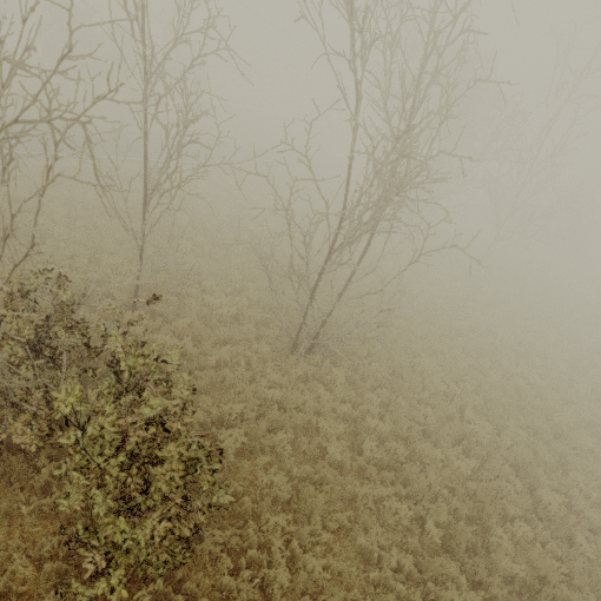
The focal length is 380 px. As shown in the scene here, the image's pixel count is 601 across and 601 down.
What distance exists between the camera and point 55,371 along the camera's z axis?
20.6ft

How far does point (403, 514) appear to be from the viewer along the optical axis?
25.2 ft

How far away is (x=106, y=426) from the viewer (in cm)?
324

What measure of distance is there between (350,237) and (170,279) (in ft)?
21.5

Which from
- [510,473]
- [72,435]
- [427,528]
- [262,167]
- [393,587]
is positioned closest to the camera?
[72,435]

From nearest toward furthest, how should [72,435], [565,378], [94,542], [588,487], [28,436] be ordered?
[72,435], [94,542], [28,436], [588,487], [565,378]

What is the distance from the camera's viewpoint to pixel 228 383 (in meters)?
9.81

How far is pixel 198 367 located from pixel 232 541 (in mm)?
4381

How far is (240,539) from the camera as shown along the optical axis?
6.71m

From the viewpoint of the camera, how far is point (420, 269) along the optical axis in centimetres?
2159

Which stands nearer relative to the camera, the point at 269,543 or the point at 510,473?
the point at 269,543

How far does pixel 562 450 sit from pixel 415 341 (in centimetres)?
566

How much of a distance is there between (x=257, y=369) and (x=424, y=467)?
5075 mm

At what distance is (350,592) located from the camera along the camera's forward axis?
6.60m

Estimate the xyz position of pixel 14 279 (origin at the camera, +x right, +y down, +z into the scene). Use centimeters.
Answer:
(-424, -30, 543)

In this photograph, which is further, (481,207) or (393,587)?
(481,207)

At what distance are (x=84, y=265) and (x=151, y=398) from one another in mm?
9246

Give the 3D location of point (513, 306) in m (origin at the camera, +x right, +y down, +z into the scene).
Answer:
(11.99, 0.43, 21.91)

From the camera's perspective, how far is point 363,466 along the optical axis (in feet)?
29.5

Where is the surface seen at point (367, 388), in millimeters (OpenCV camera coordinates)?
(2005, 2706, 11499)

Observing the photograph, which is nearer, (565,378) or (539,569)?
(539,569)

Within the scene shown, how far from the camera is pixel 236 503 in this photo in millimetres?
6920
